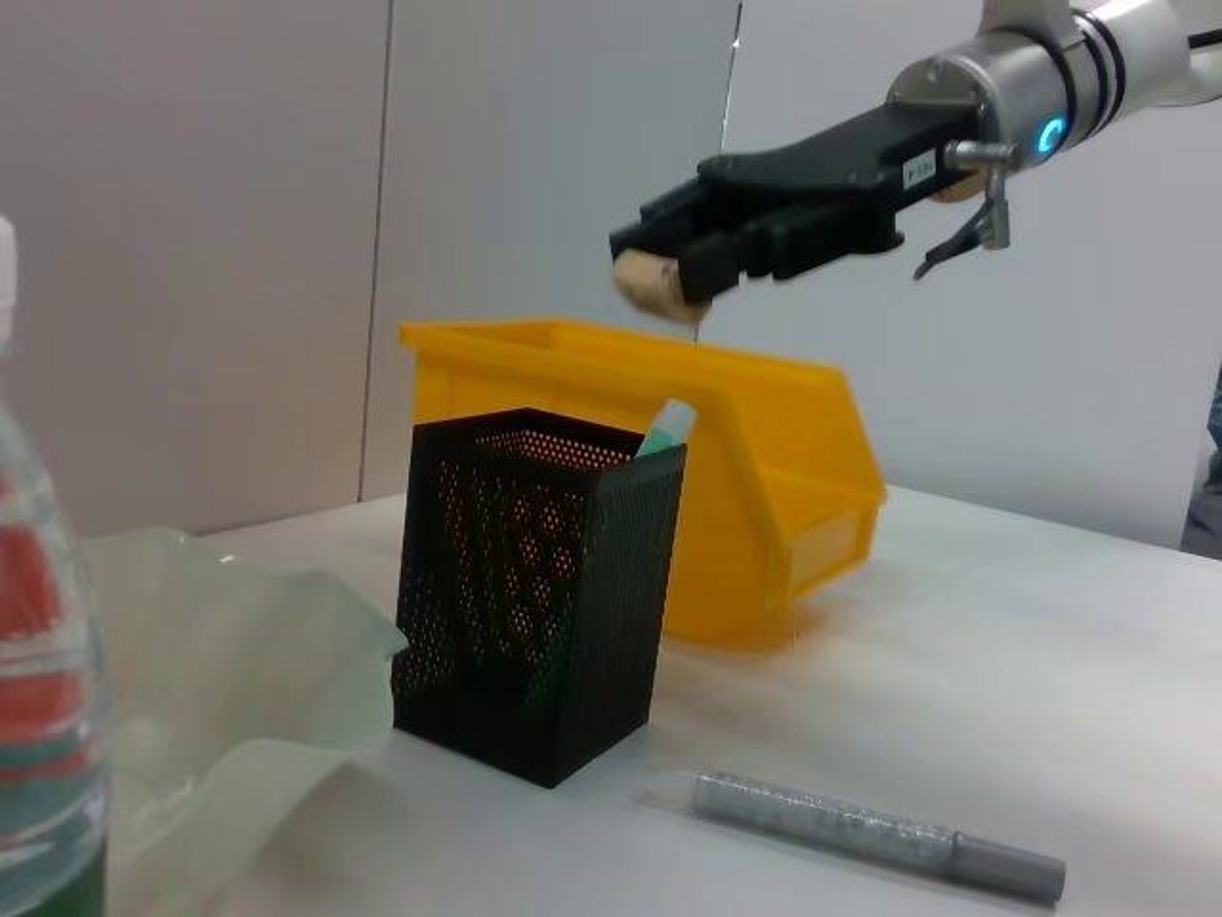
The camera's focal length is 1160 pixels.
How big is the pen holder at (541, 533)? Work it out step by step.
Actual span ~ 13.5 cm
Edges: (504, 770), (554, 414)
Span in the image = sqrt((554 - 504)**2 + (770 - 414)**2) = 359 px
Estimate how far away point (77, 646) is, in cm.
18.1
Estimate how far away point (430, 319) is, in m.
0.719
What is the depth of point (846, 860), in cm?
36.4
